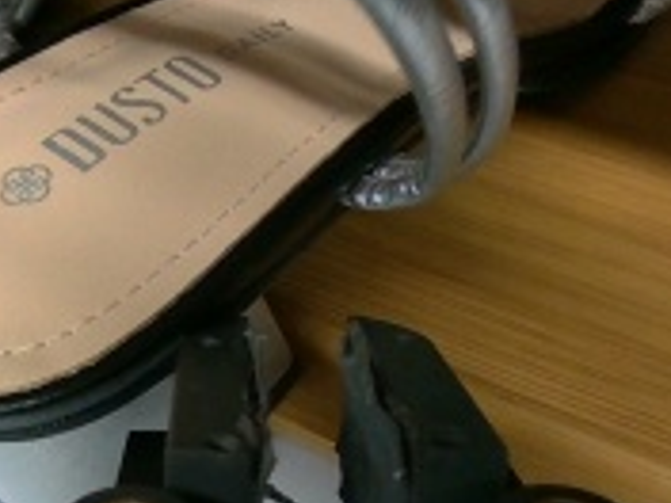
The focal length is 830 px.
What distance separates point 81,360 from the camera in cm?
8.9

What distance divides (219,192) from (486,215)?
77mm

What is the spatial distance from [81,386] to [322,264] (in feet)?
0.26

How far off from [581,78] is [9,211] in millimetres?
131

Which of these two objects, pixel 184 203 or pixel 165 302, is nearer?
pixel 165 302

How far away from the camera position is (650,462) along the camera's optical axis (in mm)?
141

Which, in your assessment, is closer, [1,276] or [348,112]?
[1,276]

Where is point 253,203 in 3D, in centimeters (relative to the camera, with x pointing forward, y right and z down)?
(10.7, -1.1, -0.6)

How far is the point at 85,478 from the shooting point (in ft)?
0.31

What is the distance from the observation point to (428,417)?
8.1 cm

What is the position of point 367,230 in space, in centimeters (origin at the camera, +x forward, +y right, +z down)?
(16.6, 0.6, -0.4)

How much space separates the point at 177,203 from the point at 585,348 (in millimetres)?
85

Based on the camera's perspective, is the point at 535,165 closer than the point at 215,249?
No

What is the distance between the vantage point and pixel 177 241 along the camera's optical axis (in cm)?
9.4

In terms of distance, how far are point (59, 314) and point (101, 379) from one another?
0.044ft

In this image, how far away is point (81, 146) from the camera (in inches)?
4.19

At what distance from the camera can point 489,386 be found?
0.487 feet

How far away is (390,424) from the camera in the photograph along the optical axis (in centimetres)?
8.2

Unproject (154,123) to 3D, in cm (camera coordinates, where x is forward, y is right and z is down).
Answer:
(11.1, -2.4, -1.7)

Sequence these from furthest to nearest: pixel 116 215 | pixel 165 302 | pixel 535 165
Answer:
pixel 535 165, pixel 116 215, pixel 165 302

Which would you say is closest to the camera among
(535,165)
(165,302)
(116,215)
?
(165,302)

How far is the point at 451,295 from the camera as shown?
6.26 inches
